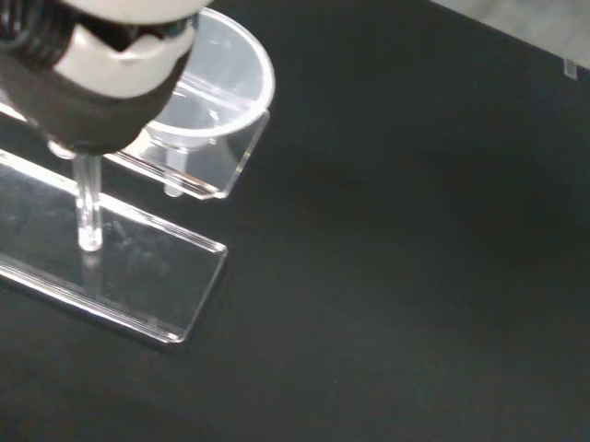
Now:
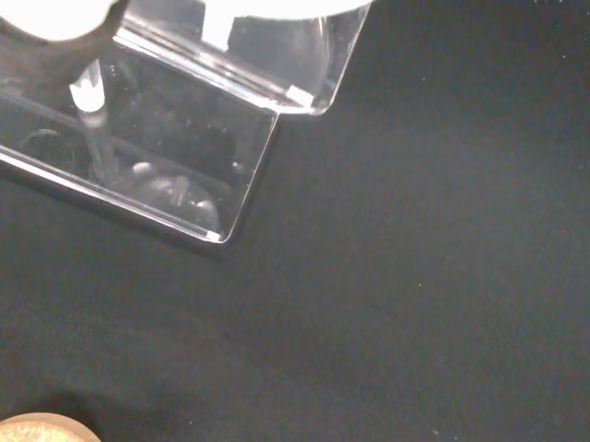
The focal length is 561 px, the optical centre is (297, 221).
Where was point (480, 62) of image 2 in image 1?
[373, 225]
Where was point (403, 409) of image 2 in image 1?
out of view
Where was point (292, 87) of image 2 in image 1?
[211, 185]
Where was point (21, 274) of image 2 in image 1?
[25, 361]
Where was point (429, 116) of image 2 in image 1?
[337, 259]
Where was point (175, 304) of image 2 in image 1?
[139, 388]
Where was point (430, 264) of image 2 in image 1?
[343, 364]
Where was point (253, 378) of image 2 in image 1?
out of view
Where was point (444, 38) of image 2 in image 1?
[346, 210]
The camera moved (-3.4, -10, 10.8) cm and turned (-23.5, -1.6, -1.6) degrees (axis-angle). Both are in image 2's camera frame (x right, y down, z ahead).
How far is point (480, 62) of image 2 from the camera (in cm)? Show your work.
Match in image 1: (373, 225)
Lens distortion: small
Corrected for the turn = (373, 225) rotated by (23.5, 1.6, 1.6) degrees = (400, -16)
Parallax in x = 400 - 480 = -80 px
Pixels from centre = 400 - 297 = 103 px
Depth = (focal length * move right - pixels from centre * move ahead) / parallax = (561 * (-3.4) - 103 * 10.8) / (-80) = (-1907.4 - 1112.4) / (-80) = -3019.8 / (-80) = 37.7 cm
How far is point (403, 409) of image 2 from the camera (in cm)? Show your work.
Match in image 1: out of view, so can't triangulate
Estimated depth ≈ 32.8 cm
